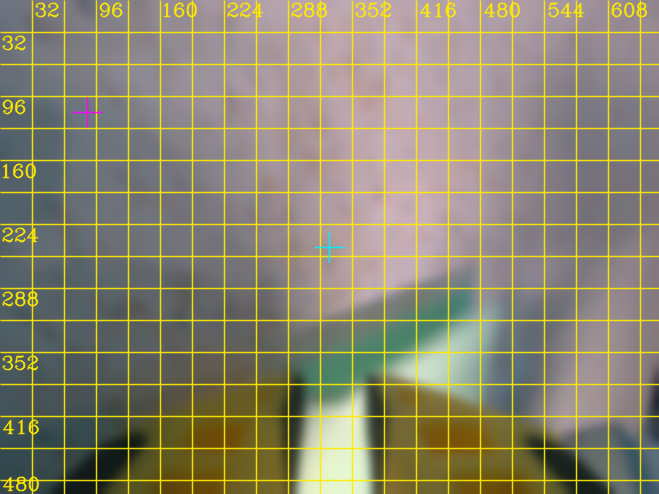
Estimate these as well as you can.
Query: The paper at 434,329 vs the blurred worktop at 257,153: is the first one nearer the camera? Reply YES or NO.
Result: NO
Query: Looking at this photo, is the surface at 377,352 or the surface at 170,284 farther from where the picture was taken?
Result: the surface at 377,352
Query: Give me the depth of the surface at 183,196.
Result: 7.8 cm
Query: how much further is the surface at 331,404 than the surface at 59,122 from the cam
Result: 5.3 cm
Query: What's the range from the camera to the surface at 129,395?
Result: 7.7 cm
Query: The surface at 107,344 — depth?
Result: 7.3 cm
